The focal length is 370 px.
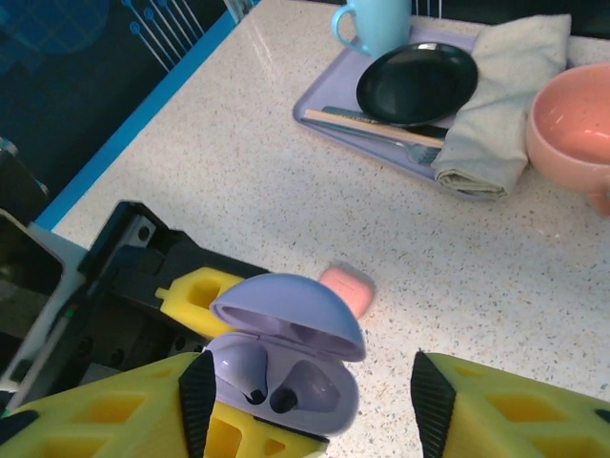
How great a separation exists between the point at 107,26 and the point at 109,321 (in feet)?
2.196

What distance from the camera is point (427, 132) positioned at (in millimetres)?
448

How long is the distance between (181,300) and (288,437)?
0.179ft

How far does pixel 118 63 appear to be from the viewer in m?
0.655

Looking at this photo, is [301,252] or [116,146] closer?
[301,252]

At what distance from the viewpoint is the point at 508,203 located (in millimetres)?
388

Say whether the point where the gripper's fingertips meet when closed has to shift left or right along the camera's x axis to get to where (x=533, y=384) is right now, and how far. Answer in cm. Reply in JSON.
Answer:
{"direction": "right", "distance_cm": 4.2}

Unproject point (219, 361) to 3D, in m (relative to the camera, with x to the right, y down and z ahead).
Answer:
(-0.026, 0.038, 0.110)

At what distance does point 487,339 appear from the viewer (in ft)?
1.106

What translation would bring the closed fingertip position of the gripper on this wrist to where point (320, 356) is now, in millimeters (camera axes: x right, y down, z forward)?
(3, 2, 18)

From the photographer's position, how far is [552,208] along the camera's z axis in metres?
0.372

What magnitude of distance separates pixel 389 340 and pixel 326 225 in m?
0.151

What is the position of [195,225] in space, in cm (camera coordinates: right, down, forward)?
(-15.1, -1.0, 51.1)

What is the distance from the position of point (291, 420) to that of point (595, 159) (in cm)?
41.8

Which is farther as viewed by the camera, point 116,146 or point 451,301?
point 116,146

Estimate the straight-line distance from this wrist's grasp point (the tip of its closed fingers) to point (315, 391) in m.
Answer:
0.018

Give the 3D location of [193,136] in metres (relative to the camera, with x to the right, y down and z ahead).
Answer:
(-0.181, -0.154, 0.600)

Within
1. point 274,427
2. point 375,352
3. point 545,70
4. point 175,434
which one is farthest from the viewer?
point 545,70

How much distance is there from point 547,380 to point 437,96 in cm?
33.2

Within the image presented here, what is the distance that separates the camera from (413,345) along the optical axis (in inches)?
13.95

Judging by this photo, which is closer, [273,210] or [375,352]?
[375,352]

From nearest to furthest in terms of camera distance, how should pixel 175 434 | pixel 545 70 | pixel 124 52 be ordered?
pixel 175 434, pixel 545 70, pixel 124 52

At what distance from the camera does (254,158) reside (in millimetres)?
534

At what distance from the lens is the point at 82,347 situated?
0.408 ft

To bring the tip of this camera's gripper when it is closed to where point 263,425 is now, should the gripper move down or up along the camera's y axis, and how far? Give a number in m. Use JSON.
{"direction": "down", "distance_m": 0.022}

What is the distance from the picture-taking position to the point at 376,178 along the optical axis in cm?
45.4

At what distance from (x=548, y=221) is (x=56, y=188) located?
74.7cm
